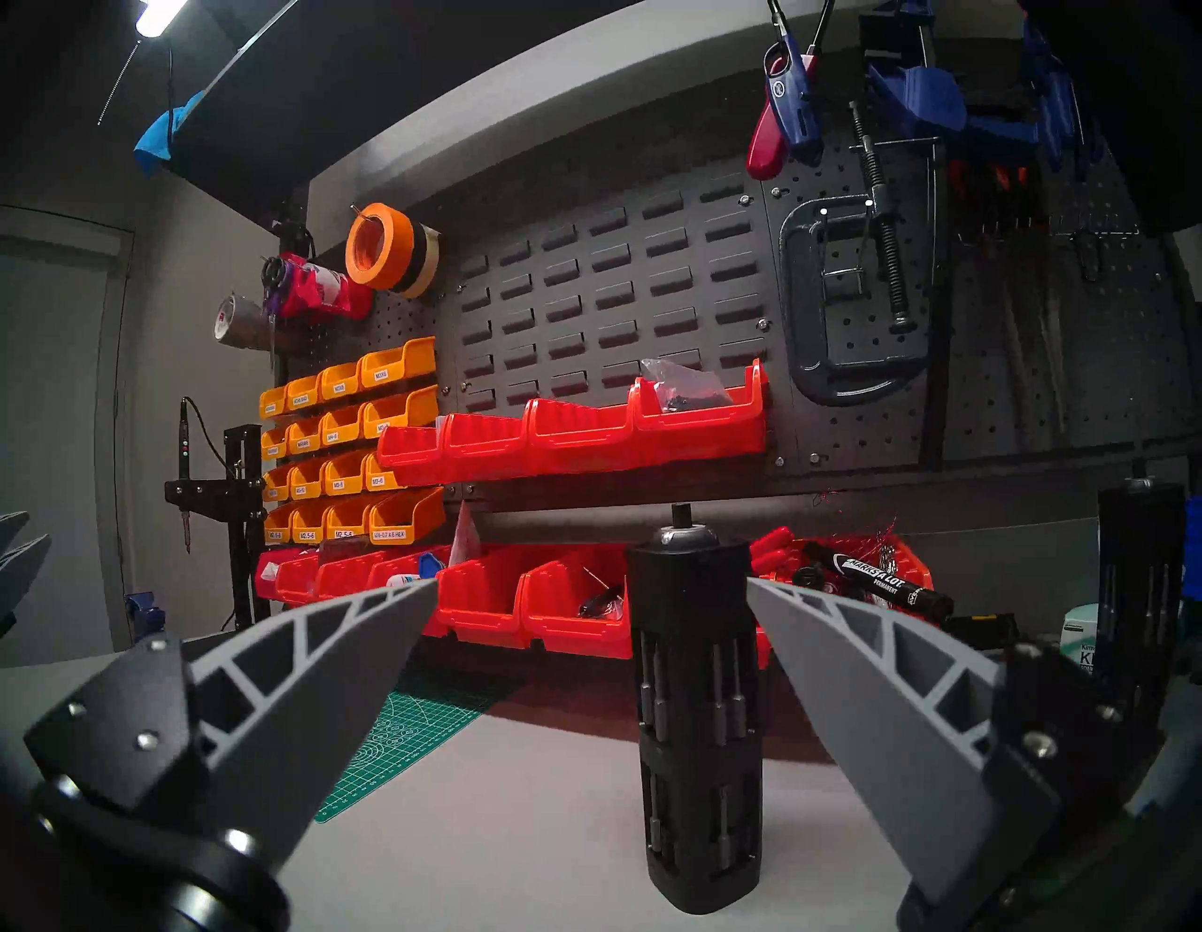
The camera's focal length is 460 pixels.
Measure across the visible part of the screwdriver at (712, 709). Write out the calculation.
True span ≈ 6.1 cm
Edge pixels: (638, 714), (760, 706)
Apparent span = √((760 − 638)² + (714 − 706)²) = 122 px
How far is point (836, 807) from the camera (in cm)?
26.2
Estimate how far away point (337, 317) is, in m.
0.802
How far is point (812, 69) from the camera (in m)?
0.367
